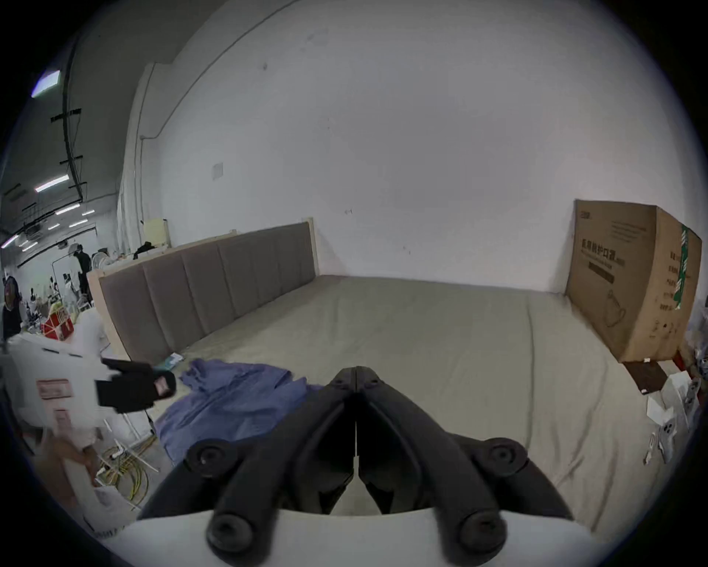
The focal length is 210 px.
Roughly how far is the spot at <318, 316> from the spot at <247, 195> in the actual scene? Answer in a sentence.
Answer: The spot at <318, 316> and the spot at <247, 195> are 1.318 meters apart.
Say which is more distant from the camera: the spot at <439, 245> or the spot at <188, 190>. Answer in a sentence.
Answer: Out of the spot at <439, 245> and the spot at <188, 190>, the one further from the camera is the spot at <188, 190>.
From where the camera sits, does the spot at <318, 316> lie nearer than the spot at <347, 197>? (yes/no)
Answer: Yes.
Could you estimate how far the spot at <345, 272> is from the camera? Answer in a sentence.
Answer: From where the picture was taken, the spot at <345, 272> is about 1.300 meters away.
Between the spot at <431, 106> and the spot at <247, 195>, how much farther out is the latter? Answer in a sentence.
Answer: The spot at <247, 195> is farther from the camera than the spot at <431, 106> by 0.730 meters.
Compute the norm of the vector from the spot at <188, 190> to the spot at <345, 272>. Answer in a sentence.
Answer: From the spot at <188, 190> to the spot at <345, 272> it is 2.402 meters.
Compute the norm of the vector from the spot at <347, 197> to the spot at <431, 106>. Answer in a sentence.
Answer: The distance of the spot at <347, 197> from the spot at <431, 106> is about 0.692 meters.
